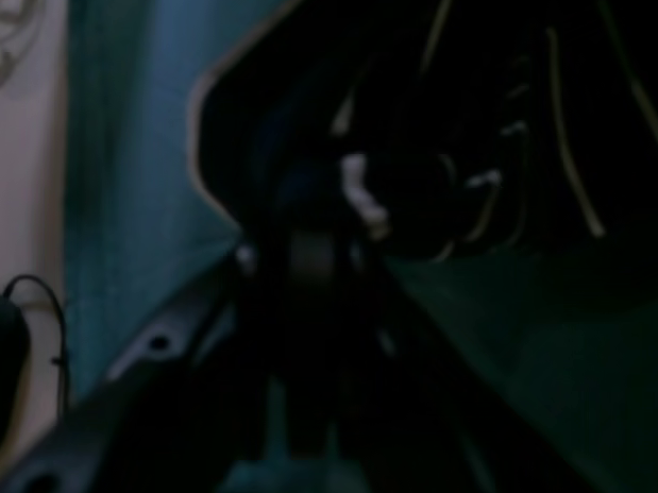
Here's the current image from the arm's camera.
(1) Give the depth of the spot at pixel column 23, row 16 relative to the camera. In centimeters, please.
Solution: The spot at pixel column 23, row 16 sits about 40.7 centimeters away.
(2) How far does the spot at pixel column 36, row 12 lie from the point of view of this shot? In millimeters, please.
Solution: The camera is 401 millimeters from the spot at pixel column 36, row 12.
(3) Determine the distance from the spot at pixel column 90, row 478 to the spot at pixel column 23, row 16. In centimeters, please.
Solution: Around 43.4 centimeters.
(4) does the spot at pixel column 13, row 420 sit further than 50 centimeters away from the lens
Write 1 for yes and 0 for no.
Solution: 0
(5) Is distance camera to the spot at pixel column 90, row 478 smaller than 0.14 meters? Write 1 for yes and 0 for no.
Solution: 1
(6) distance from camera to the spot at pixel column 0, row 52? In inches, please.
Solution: Roughly 16.1 inches.
